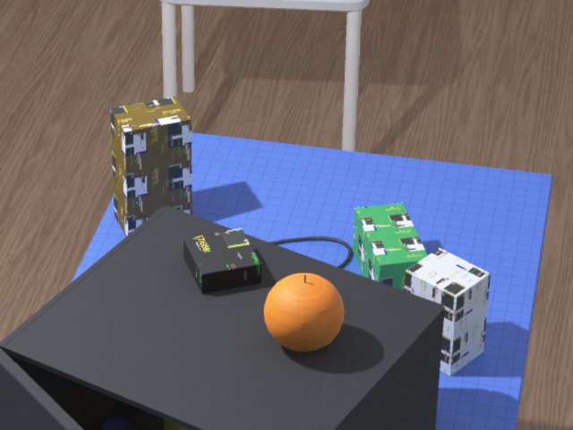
Query: How far does the box at (386, 243) lie from the point of view of this shot? Measure in feet. No need to be exact.
Result: About 8 ft
Query: Where along the depth axis is the spot at (488, 416), counting from the camera? Measure in feet. No need to be exact.
Result: About 8 ft
Query: Need the camera-distance difference: the spot at (518, 118) minus the spot at (164, 374). Measure in feet. No need to be exact.
Result: About 8 ft
Query: For the log: distance between the box at (386, 243) and the spot at (302, 124)? Measure in feet. No need to be exact.
Result: About 6 ft
